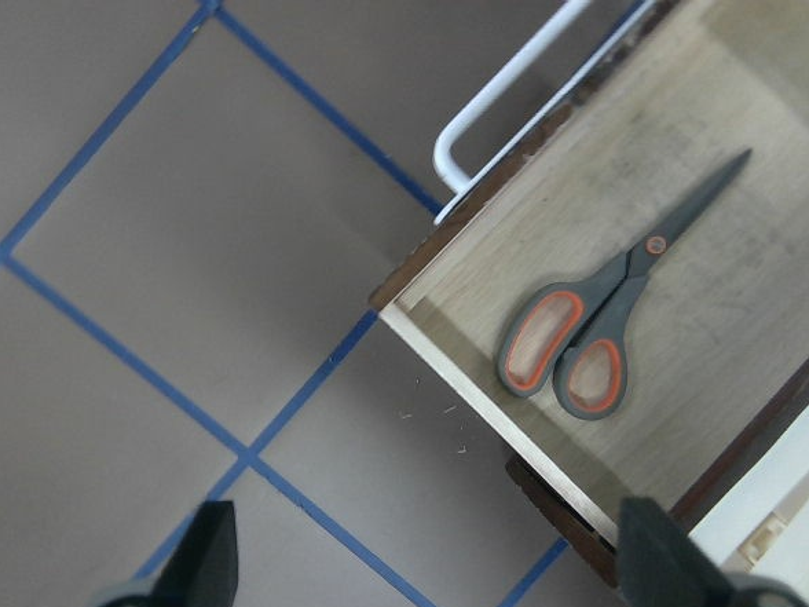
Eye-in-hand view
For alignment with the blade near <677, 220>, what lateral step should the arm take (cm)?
16.1 cm right

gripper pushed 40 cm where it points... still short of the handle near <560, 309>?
No

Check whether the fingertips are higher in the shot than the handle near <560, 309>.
No

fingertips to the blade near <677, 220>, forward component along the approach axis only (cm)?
21.3 cm

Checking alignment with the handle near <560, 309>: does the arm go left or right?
Right

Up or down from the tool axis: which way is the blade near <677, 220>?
Up

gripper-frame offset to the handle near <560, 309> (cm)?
9.3 cm right, 4.9 cm up, 20.7 cm forward

